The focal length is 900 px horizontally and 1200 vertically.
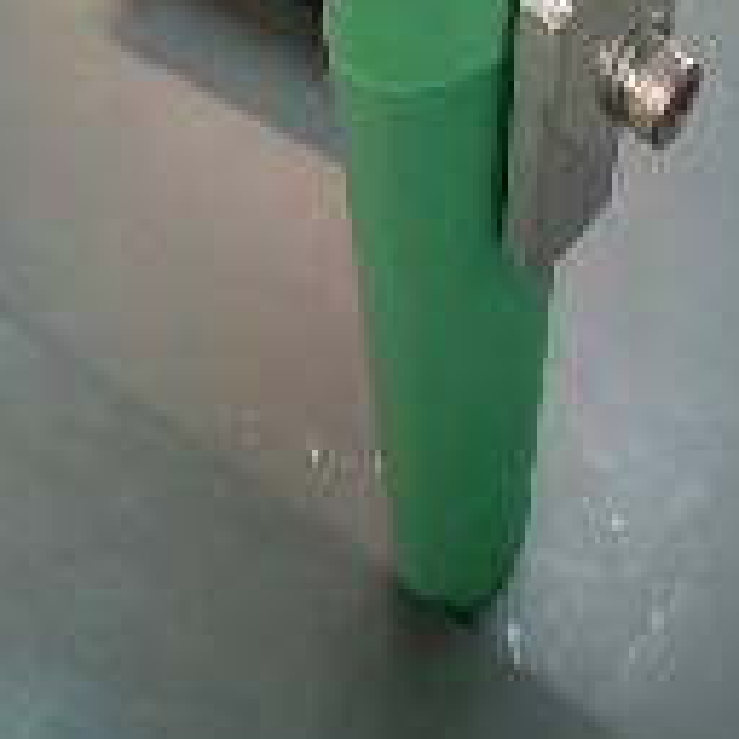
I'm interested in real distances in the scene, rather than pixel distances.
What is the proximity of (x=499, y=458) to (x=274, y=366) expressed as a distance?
99 mm

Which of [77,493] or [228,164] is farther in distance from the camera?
[228,164]

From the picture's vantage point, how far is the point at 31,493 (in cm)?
21.4

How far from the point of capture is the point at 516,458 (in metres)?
0.20

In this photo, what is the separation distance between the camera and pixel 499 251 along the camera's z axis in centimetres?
14.6

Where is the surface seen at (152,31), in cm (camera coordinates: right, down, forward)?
(-8.0, -9.4, 33.5)

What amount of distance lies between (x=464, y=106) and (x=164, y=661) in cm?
11.1

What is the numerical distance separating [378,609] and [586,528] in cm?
6.4

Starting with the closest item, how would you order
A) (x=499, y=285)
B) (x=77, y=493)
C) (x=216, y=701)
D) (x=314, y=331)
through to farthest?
(x=499, y=285), (x=216, y=701), (x=77, y=493), (x=314, y=331)

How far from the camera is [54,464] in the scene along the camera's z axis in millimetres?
226

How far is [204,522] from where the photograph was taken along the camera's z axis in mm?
228

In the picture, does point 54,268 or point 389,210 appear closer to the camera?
point 389,210

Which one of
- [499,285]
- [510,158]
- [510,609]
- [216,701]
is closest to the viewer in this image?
[510,158]

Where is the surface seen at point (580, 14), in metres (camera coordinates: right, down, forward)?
(0.025, -0.032, 0.105)

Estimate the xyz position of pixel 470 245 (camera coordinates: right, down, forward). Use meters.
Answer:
(0.016, -0.015, 0.141)

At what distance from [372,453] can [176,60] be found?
14.1 centimetres

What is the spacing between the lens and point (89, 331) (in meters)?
0.29

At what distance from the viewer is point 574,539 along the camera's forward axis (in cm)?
24.8

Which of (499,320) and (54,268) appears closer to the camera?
(499,320)

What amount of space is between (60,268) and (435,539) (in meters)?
0.15

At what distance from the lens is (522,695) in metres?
0.22

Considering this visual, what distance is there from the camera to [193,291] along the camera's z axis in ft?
0.95

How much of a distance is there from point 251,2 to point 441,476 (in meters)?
0.20
